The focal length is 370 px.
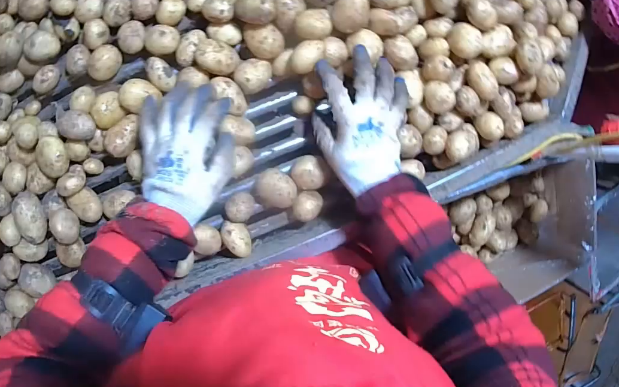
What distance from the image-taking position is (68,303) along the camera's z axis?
0.961 feet

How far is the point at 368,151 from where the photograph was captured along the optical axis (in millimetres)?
418

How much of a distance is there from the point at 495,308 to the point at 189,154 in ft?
1.132

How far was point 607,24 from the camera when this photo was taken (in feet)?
1.425

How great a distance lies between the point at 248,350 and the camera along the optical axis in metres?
0.217

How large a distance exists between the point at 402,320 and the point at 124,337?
295mm

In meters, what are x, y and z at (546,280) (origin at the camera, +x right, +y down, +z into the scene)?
(0.474, 0.179, 0.608)

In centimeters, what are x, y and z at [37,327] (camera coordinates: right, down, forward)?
(-25.4, 13.4, 26.3)

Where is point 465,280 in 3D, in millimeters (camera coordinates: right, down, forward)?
(154, 87, 334)

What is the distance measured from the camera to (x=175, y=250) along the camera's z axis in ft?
1.182

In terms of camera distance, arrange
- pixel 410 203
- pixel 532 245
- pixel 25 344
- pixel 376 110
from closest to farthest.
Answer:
pixel 25 344
pixel 410 203
pixel 376 110
pixel 532 245

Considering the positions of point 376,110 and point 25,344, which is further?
point 376,110

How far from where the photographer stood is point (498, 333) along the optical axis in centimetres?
28.4

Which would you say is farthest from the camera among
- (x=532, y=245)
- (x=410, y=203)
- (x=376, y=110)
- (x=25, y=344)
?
(x=532, y=245)

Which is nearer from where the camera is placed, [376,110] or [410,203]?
[410,203]

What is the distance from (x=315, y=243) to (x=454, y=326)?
216mm

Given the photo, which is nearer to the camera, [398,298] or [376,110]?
[398,298]

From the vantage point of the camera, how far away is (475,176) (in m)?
0.504

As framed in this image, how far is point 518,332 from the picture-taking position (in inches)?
11.14

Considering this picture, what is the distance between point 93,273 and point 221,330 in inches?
6.71

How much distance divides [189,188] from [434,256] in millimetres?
265

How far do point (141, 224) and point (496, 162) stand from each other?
48.7cm

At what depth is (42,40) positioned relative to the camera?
0.377 m
